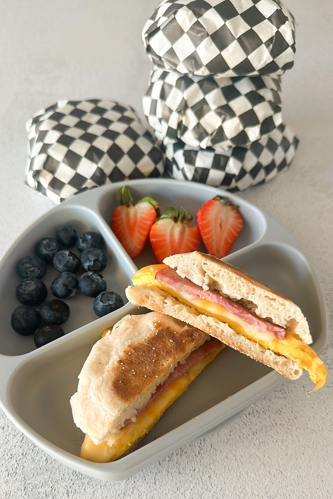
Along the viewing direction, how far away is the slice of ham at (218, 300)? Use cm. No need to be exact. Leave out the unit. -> 26
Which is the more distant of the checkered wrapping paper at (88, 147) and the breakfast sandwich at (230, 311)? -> checkered wrapping paper
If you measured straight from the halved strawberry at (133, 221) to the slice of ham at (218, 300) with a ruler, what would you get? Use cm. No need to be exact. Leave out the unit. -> 9
